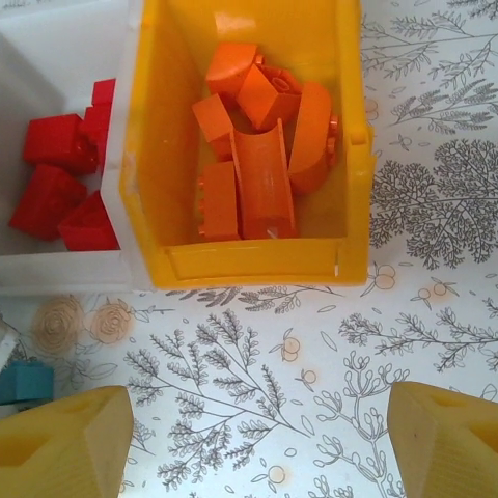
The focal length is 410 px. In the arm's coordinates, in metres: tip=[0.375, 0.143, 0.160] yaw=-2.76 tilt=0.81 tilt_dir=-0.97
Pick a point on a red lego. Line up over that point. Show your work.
Red lego: at (52, 194)
Where the gripper would land: (317, 397)
Offset right in the image ≈ -0.164 m
Offset up in the image ≈ 0.131 m
Image right, in the arm's axes = (cos(yaw), sin(yaw)) = (cos(-2.76), sin(-2.76)) = (-0.928, -0.372)
Image up, in the arm's axes = (-sin(yaw), cos(yaw)) = (0.372, -0.928)
Move = offset right × image right + offset up × image up = -0.164 × (-0.928, -0.372) + 0.131 × (0.372, -0.928) = (0.201, -0.061) m
Target = tip + move = (0.375, 0.143) + (0.201, -0.061) = (0.576, 0.082) m
Distance to move = √(0.201² + (-0.061)²) = 0.210 m
Already lined up (within 0.02 m)? 0.210 ≥ 0.02, so no
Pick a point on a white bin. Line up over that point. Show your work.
White bin: at (38, 57)
Where the gripper would land: (317, 397)
Offset right in the image ≈ -0.175 m
Offset up in the image ≈ 0.232 m
Image right, in the arm's axes = (cos(yaw), sin(yaw)) = (cos(-2.76), sin(-2.76)) = (-0.928, -0.372)
Image up, in the arm's axes = (-sin(yaw), cos(yaw)) = (0.372, -0.928)
Move = offset right × image right + offset up × image up = -0.175 × (-0.928, -0.372) + 0.232 × (0.372, -0.928) = (0.249, -0.150) m
Target = tip + move = (0.375, 0.143) + (0.249, -0.150) = (0.624, -0.007) m
Distance to move = √(0.249² + (-0.150)²) = 0.291 m
Already lined up (within 0.02 m)? 0.291 ≥ 0.02, so no
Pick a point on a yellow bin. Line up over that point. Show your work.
Yellow bin: at (310, 38)
Where the gripper would land: (317, 397)
Offset right in the image ≈ 0.015 m
Offset up in the image ≈ 0.220 m
Image right, in the arm's axes = (cos(yaw), sin(yaw)) = (cos(-2.76), sin(-2.76)) = (-0.928, -0.372)
Image up, in the arm's axes = (-sin(yaw), cos(yaw)) = (0.372, -0.928)
Move = offset right × image right + offset up × image up = 0.015 × (-0.928, -0.372) + 0.220 × (0.372, -0.928) = (0.068, -0.210) m
Target = tip + move = (0.375, 0.143) + (0.068, -0.210) = (0.443, -0.067) m
Distance to move = √(0.068² + (-0.210)²) = 0.221 m
Already lined up (within 0.02 m)? 0.221 ≥ 0.02, so no
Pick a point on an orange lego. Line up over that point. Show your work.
Orange lego: at (218, 206)
Where the gripper would land: (317, 397)
Offset right in the image ≈ -0.046 m
Offset up in the image ≈ 0.106 m
Image right, in the arm's axes = (cos(yaw), sin(yaw)) = (cos(-2.76), sin(-2.76)) = (-0.928, -0.372)
Image up, in the arm's axes = (-sin(yaw), cos(yaw)) = (0.372, -0.928)
Move = offset right × image right + offset up × image up = -0.046 × (-0.928, -0.372) + 0.106 × (0.372, -0.928) = (0.082, -0.081) m
Target = tip + move = (0.375, 0.143) + (0.082, -0.081) = (0.457, 0.062) m
Distance to move = √(0.082² + (-0.081)²) = 0.115 m
Already lined up (within 0.02 m)? 0.115 ≥ 0.02, so no
